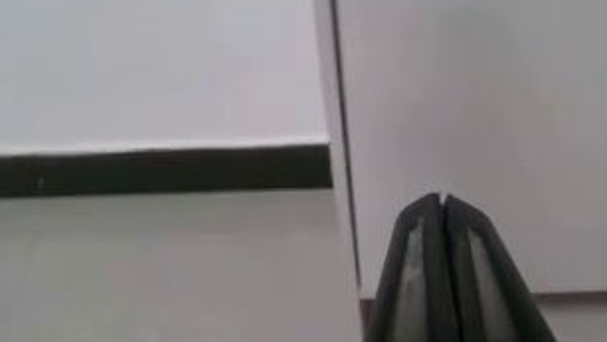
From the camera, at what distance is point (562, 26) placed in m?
0.306

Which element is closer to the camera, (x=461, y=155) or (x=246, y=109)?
(x=461, y=155)

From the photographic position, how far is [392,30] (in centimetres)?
31.2

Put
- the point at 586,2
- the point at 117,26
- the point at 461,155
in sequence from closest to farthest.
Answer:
the point at 586,2, the point at 461,155, the point at 117,26

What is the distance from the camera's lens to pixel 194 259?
662mm

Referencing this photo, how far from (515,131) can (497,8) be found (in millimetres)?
78

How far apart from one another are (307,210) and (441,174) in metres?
0.322

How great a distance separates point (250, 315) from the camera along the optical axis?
613mm

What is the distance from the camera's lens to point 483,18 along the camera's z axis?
30.6 cm

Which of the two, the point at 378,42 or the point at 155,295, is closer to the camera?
the point at 378,42

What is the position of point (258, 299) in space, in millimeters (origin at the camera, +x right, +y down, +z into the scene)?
(-43, 124, 623)

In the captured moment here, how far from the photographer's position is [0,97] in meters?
0.661

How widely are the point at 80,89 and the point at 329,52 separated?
15.55 inches

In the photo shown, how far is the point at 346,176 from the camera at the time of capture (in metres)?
0.381

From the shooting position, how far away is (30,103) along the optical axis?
0.664m

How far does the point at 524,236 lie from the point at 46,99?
18.57 inches

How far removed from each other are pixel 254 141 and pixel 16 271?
0.886ft

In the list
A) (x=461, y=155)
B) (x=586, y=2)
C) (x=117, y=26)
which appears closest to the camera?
(x=586, y=2)

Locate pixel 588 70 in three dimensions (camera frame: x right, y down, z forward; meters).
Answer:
(0.146, -0.052, 0.322)

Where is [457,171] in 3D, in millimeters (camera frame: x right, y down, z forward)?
(91, 0, 375)

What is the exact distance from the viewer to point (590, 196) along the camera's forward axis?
0.386 meters

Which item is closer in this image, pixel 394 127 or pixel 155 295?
pixel 394 127

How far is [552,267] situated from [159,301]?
0.376 metres
